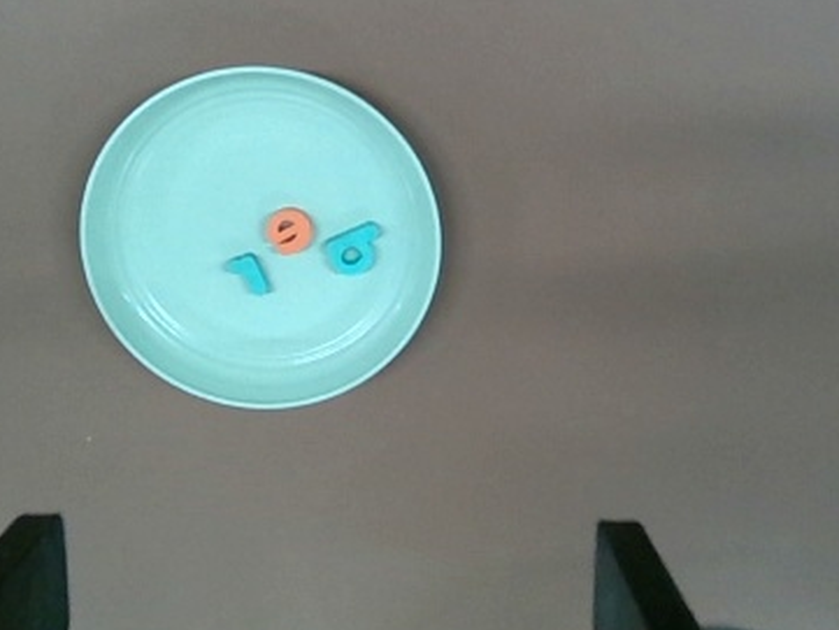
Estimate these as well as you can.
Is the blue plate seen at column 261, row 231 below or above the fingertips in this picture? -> Above.
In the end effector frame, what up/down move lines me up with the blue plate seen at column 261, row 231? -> Up 8 millimetres.
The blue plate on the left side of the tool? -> Yes.
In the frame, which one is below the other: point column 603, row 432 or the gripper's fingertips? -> The gripper's fingertips.
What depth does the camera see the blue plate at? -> 517 millimetres.
